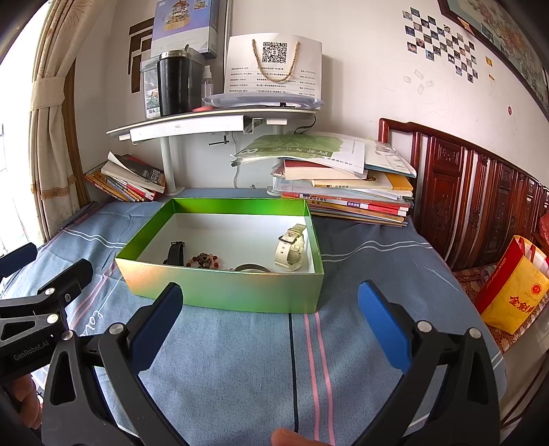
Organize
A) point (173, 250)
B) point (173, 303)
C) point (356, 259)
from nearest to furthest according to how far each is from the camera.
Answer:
1. point (173, 303)
2. point (173, 250)
3. point (356, 259)

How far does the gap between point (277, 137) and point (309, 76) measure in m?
0.183

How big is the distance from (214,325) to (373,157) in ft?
1.342

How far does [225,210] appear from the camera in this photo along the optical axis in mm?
412

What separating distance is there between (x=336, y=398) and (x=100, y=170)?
0.834 metres

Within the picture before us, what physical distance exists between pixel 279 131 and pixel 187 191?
0.356 m

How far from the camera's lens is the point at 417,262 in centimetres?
33.4

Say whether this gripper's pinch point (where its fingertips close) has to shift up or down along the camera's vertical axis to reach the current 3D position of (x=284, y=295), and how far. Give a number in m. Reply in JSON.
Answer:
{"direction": "down", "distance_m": 0.049}

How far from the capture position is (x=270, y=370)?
0.625 feet

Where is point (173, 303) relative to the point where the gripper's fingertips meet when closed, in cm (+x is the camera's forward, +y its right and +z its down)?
(-4.0, -4.9, 0.2)

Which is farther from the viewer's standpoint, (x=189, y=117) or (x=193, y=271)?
(x=189, y=117)

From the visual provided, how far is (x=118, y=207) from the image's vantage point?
52.8 cm

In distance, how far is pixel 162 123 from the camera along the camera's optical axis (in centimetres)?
33.1

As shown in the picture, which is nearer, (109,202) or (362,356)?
(362,356)

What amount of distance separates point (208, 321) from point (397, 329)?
0.240m

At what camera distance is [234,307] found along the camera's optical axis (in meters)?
0.258

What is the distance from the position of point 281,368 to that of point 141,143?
2.580ft

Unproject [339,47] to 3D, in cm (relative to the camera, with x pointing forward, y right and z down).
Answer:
(46.0, 21.1, -54.1)

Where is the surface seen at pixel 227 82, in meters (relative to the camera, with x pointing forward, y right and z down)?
(0.441, -0.111, -0.356)

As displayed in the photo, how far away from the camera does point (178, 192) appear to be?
64.4cm

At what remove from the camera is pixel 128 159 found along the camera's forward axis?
1.931 ft

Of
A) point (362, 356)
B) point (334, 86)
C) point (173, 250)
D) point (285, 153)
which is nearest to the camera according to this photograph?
point (362, 356)

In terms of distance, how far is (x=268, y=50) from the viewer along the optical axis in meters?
0.382

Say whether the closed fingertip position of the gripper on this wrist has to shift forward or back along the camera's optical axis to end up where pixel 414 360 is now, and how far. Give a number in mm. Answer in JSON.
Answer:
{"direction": "back", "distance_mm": 83}

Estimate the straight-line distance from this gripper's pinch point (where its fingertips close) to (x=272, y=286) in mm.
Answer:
110

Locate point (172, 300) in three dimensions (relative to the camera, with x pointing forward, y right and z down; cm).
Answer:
(8.9, -4.8, 3.8)
